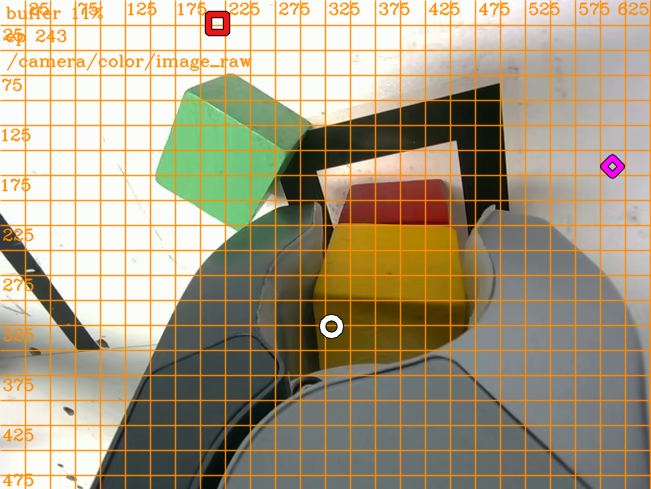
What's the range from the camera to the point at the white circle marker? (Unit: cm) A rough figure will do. 11cm.
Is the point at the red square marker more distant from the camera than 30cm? No.
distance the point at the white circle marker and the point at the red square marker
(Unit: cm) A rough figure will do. 13cm.
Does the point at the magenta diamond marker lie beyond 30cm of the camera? No.
